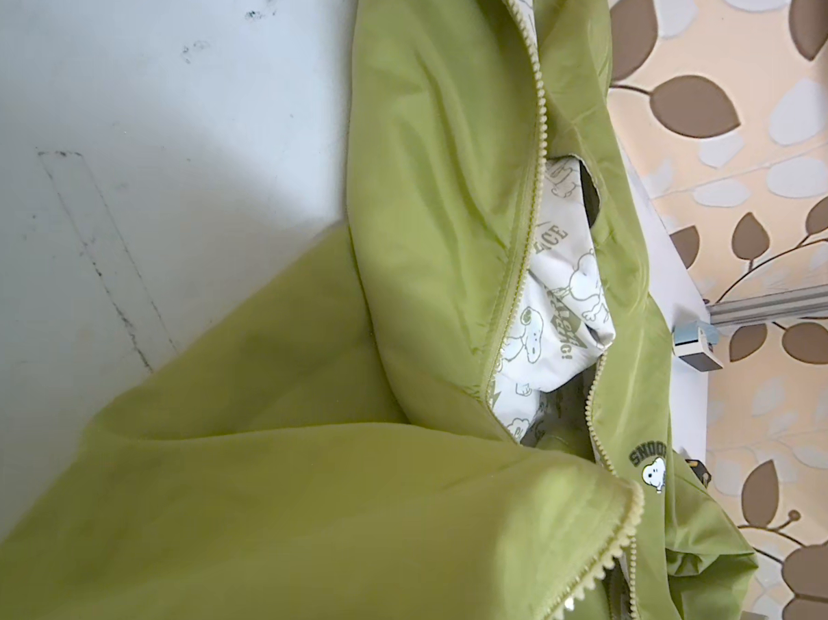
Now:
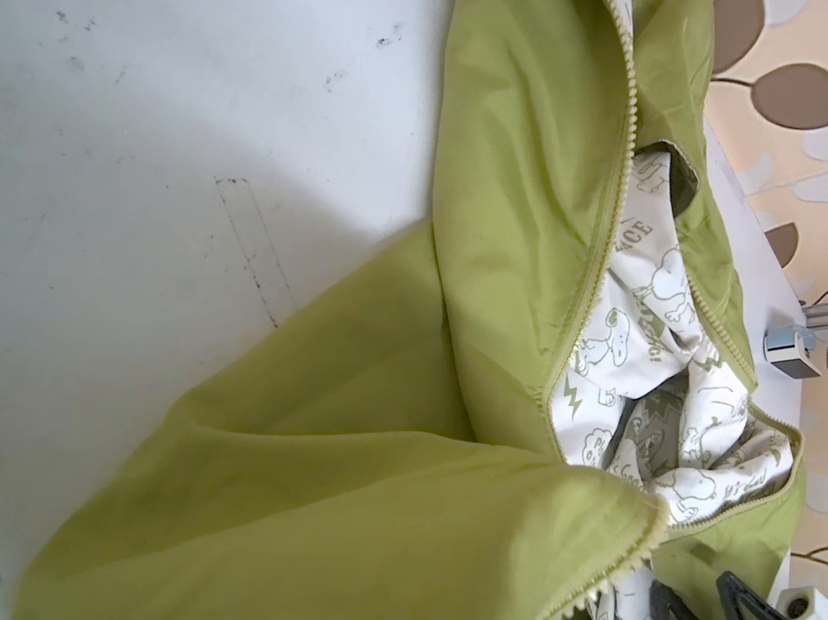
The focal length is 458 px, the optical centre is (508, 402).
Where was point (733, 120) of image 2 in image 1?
[635, 126]
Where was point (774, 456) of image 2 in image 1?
moved
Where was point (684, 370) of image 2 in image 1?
[593, 365]
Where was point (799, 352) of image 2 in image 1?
[703, 346]
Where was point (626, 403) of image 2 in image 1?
[541, 396]
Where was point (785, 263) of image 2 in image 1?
[689, 264]
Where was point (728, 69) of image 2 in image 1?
[627, 77]
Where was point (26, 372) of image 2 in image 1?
out of view
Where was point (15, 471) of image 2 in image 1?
out of view
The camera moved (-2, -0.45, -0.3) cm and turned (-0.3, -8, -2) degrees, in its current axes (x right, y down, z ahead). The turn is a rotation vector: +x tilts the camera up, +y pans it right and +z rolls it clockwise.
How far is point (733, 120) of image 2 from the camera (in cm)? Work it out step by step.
Match in image 1: (635, 126)
Lens distortion: small, but non-square pixels can throw off triangulation
Estimated depth ≈ 56.3 cm
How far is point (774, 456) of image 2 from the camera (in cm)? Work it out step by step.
Match in image 1: it moved, so can't triangulate
Estimated depth ≈ 33.9 cm
